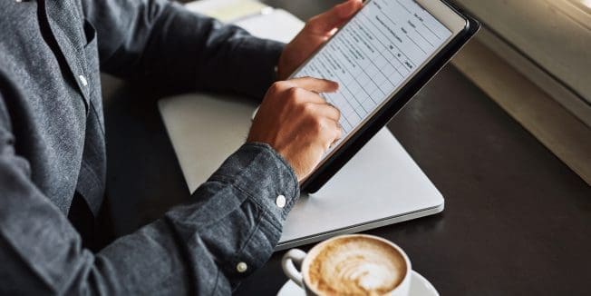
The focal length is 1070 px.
Query: Let me know the length of the silver laptop at column 322, row 211. No need to be exact.
Result: Approximately 33 cm.
Query: So how far is the shirt cuff at column 262, row 178 from the silver laptop at column 322, row 211? No need to be exact.
Result: Approximately 11 cm.
Query: What's the camera's distance to the shirt cuff at column 262, row 178? No need to be exact.
Result: Approximately 113 cm.
Query: depth from camera for the silver laptop at column 322, row 211
No need to be exact.
Result: Approximately 121 cm.
